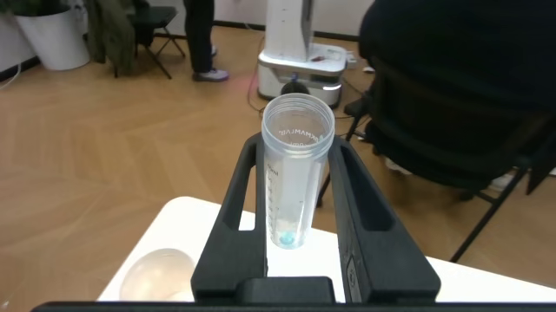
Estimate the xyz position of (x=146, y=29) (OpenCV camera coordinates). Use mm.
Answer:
(-1031, -1022, 2274)

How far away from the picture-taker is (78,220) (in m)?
1.220

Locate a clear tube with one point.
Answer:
(295, 173)

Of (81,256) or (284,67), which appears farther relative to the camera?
(284,67)

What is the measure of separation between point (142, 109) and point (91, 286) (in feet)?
3.829

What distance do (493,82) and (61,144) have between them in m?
1.958

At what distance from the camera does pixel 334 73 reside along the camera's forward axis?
1726 mm

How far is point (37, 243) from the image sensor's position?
44.90 inches

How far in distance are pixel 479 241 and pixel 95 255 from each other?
5.236 ft

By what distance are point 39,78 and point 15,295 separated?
1.800 metres

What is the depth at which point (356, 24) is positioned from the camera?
2.794 meters

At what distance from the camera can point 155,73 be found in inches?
87.77

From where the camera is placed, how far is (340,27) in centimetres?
285.1

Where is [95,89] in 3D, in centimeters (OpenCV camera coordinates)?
(-129.5, -47.6, 202.9)

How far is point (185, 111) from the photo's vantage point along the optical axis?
185.2cm

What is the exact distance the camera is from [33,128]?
5.517 ft

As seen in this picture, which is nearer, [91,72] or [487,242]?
[487,242]

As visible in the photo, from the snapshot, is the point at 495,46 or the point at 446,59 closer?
the point at 495,46
